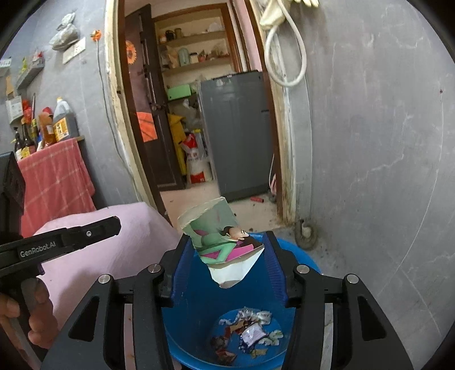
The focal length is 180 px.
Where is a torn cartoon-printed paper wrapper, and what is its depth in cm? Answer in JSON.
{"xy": [223, 246], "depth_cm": 11.4}
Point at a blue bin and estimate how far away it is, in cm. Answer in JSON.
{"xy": [192, 323], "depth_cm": 29.3}
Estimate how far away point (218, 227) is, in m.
0.118
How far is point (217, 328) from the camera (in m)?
0.361
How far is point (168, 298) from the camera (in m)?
0.061
